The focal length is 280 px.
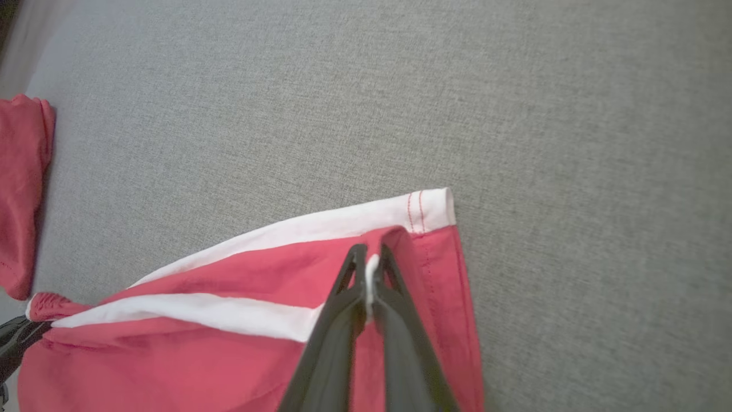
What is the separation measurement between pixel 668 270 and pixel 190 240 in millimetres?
265

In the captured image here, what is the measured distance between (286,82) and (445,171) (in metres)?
0.122

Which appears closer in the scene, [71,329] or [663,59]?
[663,59]

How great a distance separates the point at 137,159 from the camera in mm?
221

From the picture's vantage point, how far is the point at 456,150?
14.7cm

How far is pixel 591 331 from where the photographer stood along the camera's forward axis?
0.122m

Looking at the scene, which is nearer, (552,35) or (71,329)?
(552,35)

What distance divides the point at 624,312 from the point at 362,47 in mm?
196

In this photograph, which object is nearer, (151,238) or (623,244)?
(623,244)

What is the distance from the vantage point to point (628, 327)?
11.8 centimetres

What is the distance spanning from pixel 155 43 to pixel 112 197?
140mm

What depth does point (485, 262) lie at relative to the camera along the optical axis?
137 millimetres

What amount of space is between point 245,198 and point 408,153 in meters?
0.108

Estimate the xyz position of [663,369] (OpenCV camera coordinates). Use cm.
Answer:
(12.7, 6.0, 11.3)

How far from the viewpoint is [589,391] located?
0.121m

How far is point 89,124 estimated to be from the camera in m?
0.250

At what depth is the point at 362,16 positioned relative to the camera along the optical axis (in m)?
0.179

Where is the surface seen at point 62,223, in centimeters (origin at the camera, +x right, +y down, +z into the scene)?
(-28.3, -0.5, 24.9)

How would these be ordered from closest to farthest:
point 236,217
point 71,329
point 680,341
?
point 680,341
point 236,217
point 71,329

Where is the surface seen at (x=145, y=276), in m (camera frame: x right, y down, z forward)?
(-0.164, 0.035, 0.205)

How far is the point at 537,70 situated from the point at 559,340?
0.132m

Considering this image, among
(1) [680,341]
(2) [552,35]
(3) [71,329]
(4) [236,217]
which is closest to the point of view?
(1) [680,341]

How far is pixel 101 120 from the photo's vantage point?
24.5cm
